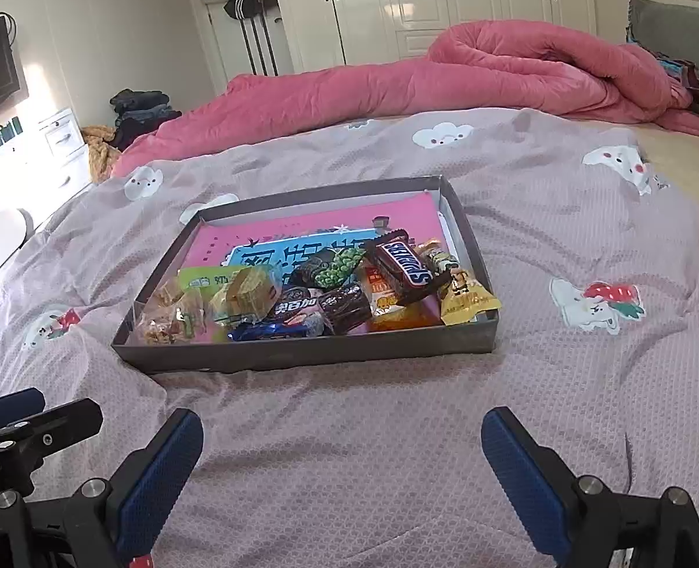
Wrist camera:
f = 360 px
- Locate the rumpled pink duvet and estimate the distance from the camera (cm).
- x=465, y=73, 69.1 cm
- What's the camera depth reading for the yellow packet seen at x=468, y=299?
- 22.0 cm.
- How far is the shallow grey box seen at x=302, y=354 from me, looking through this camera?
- 23.4 cm.
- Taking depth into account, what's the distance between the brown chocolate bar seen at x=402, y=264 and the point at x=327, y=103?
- 63.5 cm.
